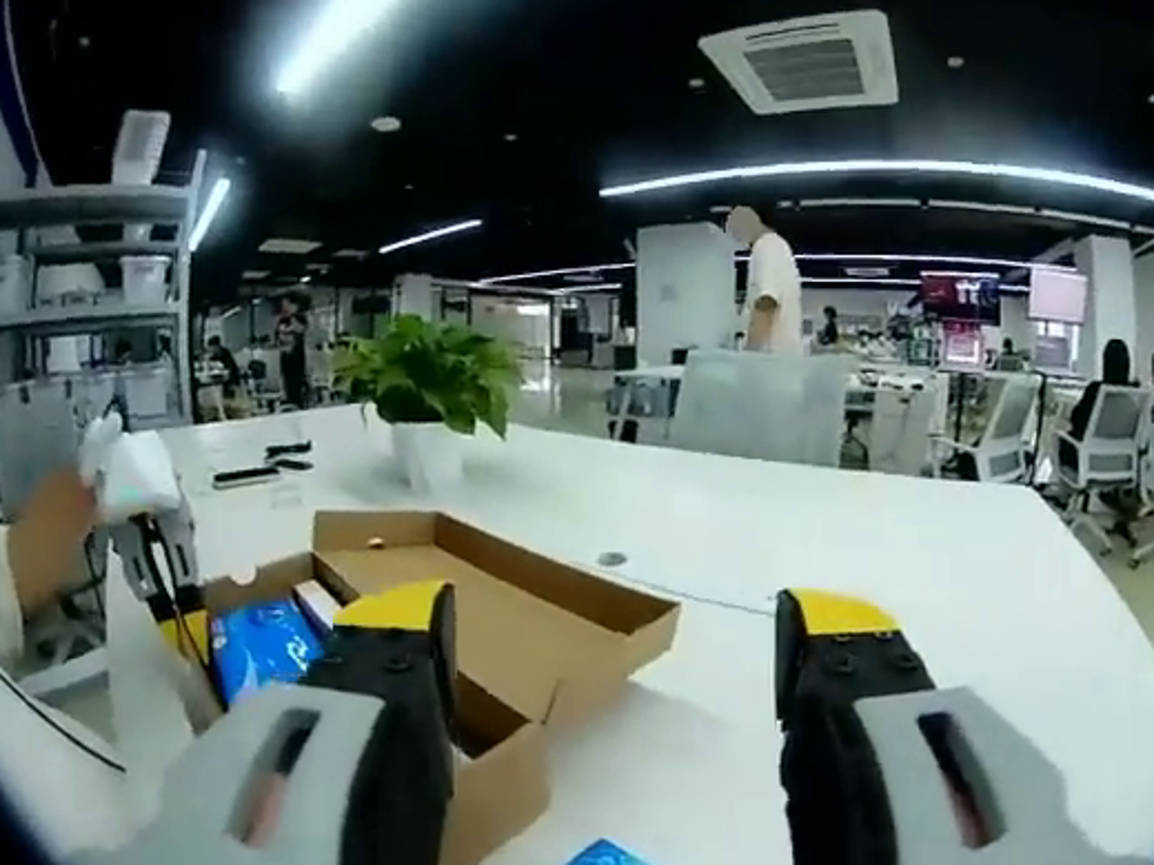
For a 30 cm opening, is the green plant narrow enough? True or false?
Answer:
True
